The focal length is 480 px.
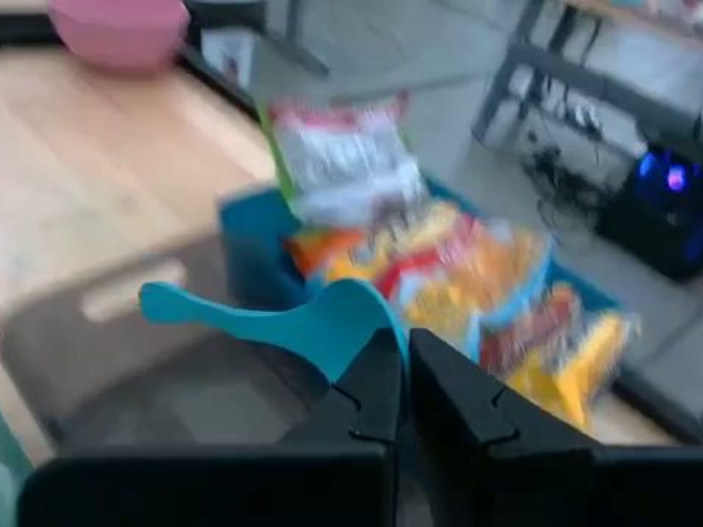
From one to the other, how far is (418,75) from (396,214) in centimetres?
318.2

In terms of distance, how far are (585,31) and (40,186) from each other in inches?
124.68

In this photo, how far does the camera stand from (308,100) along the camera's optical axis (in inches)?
101.79

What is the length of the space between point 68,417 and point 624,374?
38.1 cm

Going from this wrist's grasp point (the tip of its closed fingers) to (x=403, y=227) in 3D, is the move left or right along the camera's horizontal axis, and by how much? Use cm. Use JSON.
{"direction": "right", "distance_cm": 2.3}

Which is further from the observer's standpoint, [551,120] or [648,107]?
[551,120]

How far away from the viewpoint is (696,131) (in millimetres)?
2132

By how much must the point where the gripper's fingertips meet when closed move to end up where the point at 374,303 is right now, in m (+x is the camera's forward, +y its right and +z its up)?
(0.008, -0.006, 0.009)

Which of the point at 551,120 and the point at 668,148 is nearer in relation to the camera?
the point at 668,148

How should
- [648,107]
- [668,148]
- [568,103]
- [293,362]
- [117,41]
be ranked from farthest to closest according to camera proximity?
[568,103] > [648,107] > [668,148] > [117,41] > [293,362]

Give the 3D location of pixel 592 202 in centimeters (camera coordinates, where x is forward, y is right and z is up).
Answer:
(245.6, 125.6, 31.7)

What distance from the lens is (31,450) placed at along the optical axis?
244 mm

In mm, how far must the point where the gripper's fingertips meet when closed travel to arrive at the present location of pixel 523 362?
173

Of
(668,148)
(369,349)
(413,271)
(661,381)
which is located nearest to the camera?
(369,349)

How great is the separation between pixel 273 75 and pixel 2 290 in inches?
103.66

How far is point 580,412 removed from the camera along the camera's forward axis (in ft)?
0.76

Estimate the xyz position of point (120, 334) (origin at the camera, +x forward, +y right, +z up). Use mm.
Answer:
(265, -129, -40)

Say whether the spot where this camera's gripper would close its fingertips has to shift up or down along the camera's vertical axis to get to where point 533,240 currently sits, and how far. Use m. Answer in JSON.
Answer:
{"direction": "up", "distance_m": 0.034}

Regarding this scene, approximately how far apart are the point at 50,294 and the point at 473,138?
2.73 m

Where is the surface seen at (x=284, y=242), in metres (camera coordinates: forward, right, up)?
(0.377, -0.053, 0.017)

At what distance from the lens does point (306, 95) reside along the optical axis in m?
2.61

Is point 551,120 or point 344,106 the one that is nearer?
point 344,106

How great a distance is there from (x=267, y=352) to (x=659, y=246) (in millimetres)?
2372

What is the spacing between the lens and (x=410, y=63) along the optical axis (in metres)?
3.38

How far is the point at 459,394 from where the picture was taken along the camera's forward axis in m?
0.07

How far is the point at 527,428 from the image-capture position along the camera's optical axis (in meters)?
0.06

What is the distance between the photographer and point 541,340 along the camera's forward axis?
26.9cm
